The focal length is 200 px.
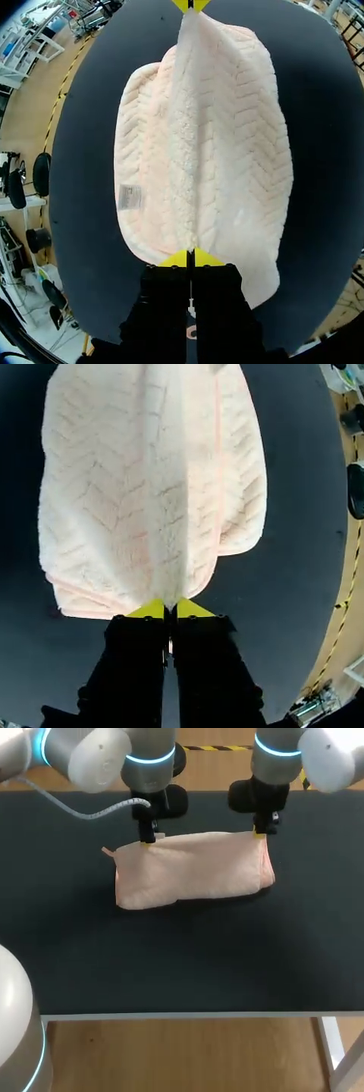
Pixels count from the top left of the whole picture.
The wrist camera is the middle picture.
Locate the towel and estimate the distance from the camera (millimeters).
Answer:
[140,462], 149 millimeters

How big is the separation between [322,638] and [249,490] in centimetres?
29.0

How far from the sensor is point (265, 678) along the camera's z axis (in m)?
0.246

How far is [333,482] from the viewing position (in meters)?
0.232

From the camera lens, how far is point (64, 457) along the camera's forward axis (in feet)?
0.483

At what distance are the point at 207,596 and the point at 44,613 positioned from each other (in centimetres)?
18.3

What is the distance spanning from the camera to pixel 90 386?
5.59 inches

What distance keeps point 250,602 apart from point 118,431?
22.4cm

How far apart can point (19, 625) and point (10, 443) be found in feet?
0.728

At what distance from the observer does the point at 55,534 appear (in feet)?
0.497

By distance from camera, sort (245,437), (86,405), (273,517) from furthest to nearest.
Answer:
(273,517), (245,437), (86,405)

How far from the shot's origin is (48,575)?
0.156 m

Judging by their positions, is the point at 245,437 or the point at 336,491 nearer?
the point at 245,437

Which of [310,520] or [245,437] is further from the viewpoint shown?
[310,520]

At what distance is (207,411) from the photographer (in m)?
0.166

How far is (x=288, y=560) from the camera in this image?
0.227 metres

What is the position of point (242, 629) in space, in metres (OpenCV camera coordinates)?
(0.074, 0.103, 0.226)

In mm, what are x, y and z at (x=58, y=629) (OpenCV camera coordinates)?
(-138, 100, 187)
